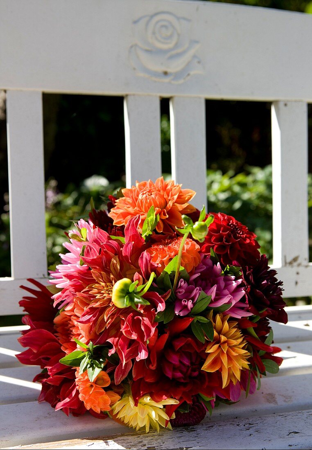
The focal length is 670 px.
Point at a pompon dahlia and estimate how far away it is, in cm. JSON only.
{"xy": [157, 199], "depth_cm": 81.6}
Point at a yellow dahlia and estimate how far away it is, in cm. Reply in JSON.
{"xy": [226, 350], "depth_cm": 75.0}
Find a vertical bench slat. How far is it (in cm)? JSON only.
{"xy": [26, 183], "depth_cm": 107.2}
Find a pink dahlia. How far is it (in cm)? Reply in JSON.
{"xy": [212, 288], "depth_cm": 74.8}
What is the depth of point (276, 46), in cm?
118.1
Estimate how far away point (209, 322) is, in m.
0.75
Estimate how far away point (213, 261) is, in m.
0.80
